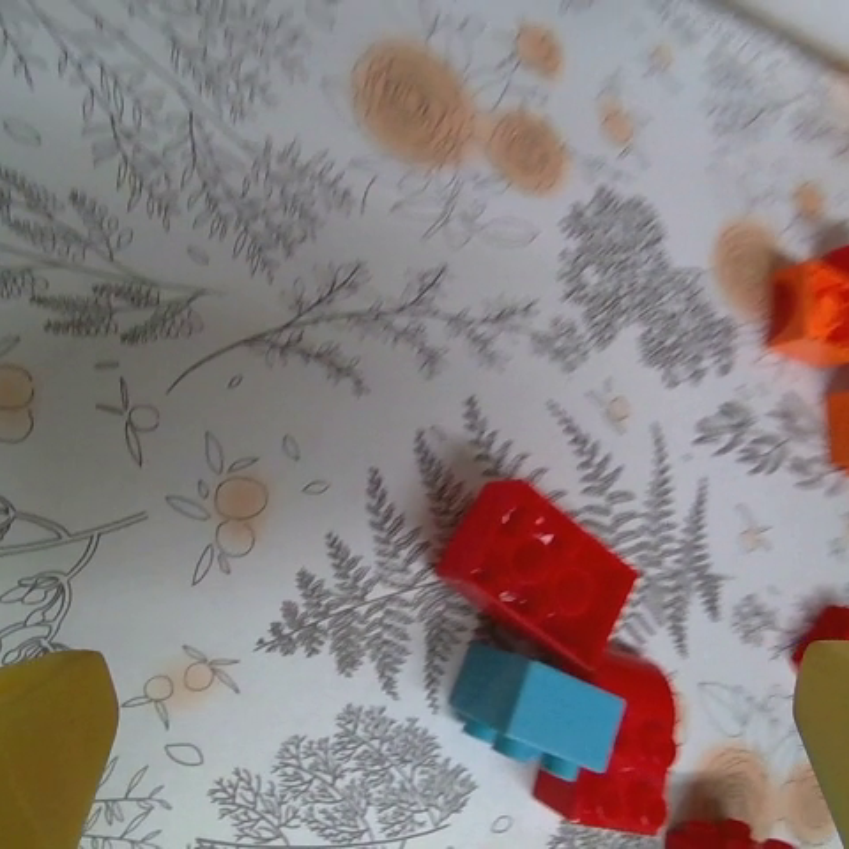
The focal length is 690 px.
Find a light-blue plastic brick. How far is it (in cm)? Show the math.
Location: (538, 708)
Opposite edges: (456, 681), (615, 746)
Size in pixels = √((615 - 456)² + (746 - 681)²) = 172 px
Actual size ≈ 4.4 cm
Distance from the camera = focal length × actual size / size in pixels = 690 × 4.4 / 172 = 17.7 cm
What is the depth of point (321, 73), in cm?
19.8
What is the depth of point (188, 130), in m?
0.179
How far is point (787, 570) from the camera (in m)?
0.257
